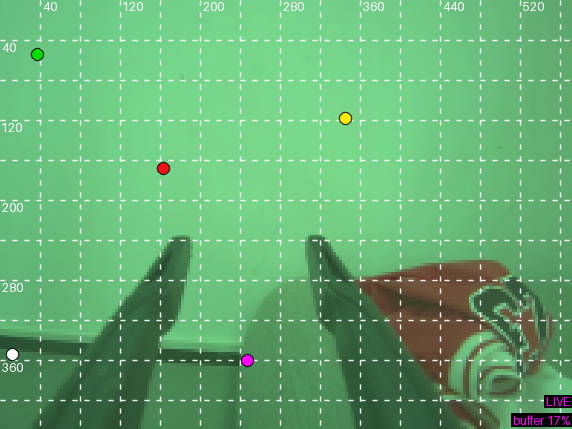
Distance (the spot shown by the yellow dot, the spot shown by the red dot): 31.1 cm
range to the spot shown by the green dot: 40.0 cm
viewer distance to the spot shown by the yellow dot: 48.9 cm
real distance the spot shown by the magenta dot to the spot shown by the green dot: 53.9 cm
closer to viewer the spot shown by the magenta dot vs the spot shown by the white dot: The spot shown by the magenta dot
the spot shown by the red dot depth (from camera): 47.5 cm
